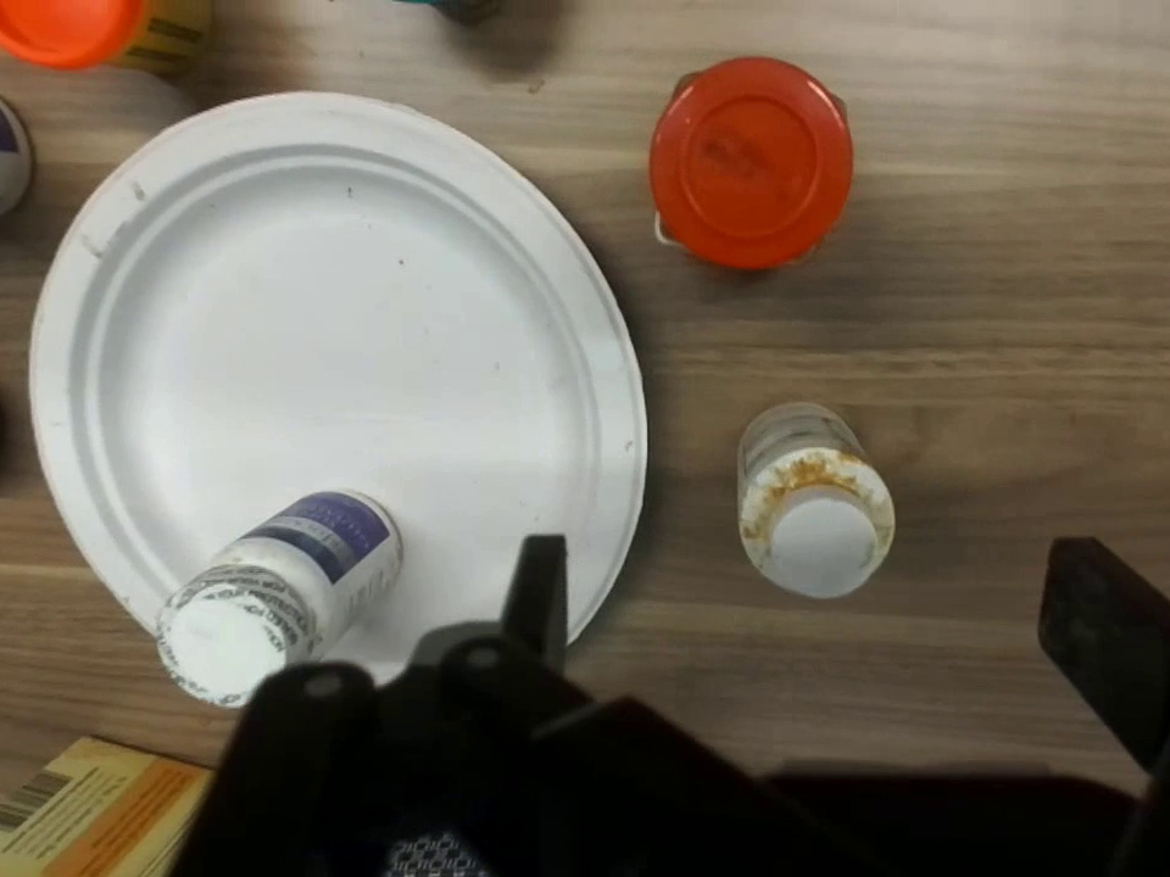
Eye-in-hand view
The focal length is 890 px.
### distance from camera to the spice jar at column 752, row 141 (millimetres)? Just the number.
189

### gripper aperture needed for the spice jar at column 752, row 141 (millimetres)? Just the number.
43

